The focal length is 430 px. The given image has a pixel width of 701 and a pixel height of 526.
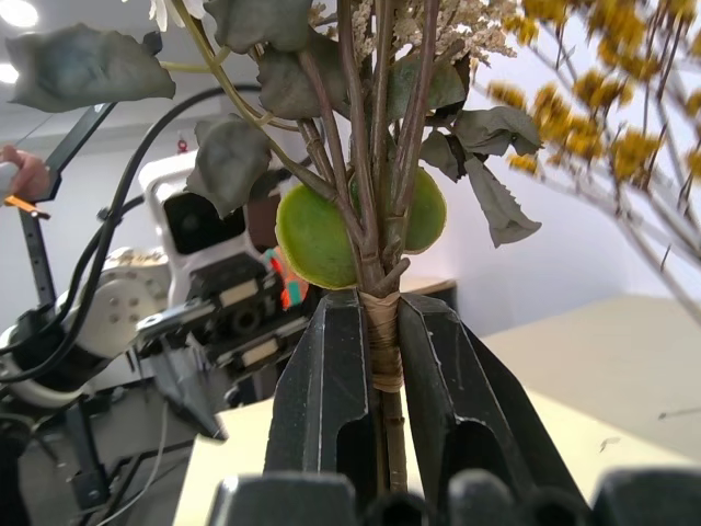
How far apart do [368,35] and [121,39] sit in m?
0.055

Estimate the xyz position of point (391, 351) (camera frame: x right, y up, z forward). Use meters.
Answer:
(0.011, -0.020, 0.098)

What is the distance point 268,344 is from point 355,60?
0.168 meters

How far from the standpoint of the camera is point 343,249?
0.105 metres

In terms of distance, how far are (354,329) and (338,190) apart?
0.038 meters

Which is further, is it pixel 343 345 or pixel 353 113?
pixel 353 113

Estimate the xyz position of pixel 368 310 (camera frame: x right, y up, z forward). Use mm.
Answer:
(5, -11, 97)

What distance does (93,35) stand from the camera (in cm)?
9.0

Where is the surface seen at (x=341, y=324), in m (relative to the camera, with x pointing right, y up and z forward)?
(-0.001, -0.011, 0.077)

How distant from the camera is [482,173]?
11.4 cm

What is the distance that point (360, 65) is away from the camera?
0.098m

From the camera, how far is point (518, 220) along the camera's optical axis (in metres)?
0.109

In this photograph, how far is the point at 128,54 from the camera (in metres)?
0.095

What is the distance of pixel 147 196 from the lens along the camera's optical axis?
21.7cm

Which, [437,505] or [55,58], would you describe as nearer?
[437,505]

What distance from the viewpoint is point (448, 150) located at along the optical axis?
0.118m

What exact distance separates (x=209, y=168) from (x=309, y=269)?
0.036 m

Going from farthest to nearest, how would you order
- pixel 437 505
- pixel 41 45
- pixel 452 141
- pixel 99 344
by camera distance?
pixel 99 344 > pixel 452 141 > pixel 41 45 > pixel 437 505

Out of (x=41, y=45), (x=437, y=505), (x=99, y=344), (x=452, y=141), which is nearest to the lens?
(x=437, y=505)

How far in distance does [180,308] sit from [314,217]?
126mm

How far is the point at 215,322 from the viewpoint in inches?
8.39

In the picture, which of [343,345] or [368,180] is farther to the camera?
[368,180]
